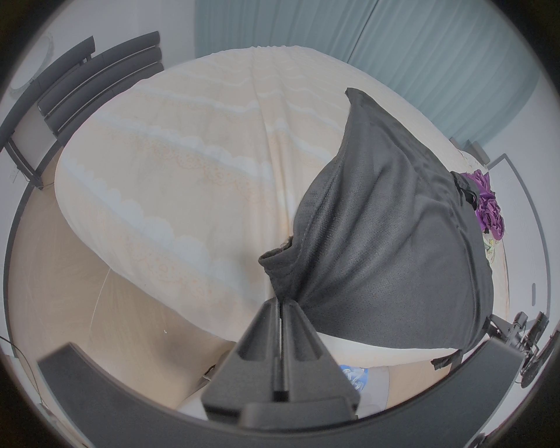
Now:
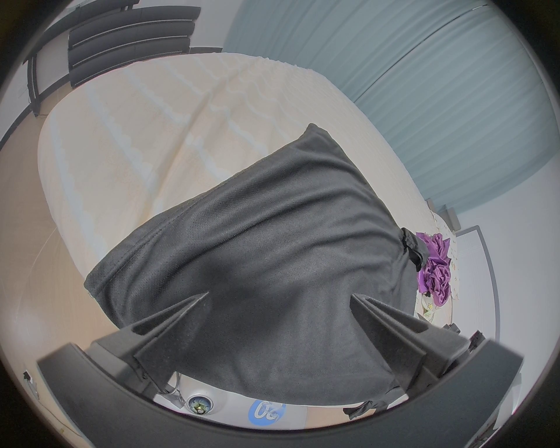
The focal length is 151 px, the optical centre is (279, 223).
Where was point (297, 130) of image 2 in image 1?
[339, 99]
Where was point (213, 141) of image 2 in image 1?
[289, 123]
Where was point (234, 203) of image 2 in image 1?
[353, 175]
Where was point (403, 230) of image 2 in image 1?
[452, 173]
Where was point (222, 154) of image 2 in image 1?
[306, 133]
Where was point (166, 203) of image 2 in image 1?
[291, 192]
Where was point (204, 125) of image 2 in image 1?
[269, 110]
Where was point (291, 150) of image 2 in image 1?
[356, 118]
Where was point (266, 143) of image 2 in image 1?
[330, 117]
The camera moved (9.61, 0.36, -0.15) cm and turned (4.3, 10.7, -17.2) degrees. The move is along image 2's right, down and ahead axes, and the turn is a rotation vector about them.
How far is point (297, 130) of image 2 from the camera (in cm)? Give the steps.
Same point in image 1: (339, 99)
Lens distortion: too large to triangulate
Depth by eye ≈ 26.7 cm
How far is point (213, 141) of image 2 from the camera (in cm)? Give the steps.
Same point in image 1: (289, 123)
Lens distortion: too large to triangulate
Depth by eye ≈ 16.5 cm
